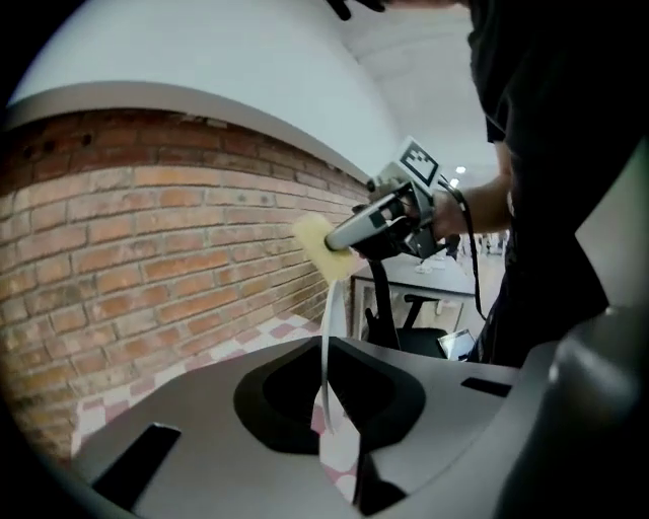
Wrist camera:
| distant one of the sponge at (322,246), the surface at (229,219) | The surface at (229,219) |
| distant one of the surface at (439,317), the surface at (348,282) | The surface at (439,317) |
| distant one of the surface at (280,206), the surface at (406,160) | The surface at (280,206) |
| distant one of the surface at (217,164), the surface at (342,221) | The surface at (342,221) |
